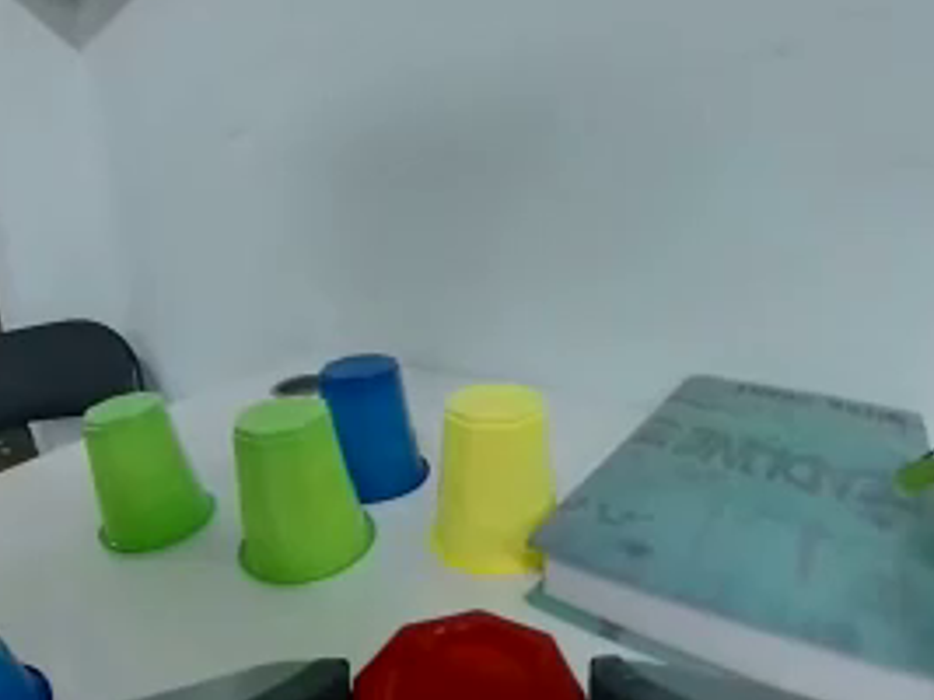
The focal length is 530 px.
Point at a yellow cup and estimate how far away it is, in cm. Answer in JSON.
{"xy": [494, 477], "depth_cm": 23.6}
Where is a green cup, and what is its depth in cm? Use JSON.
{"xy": [309, 526], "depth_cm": 24.2}
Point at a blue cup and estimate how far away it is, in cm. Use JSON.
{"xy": [362, 390], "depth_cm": 29.6}
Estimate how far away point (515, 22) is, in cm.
36.9
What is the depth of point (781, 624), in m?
0.158
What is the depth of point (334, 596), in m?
0.238
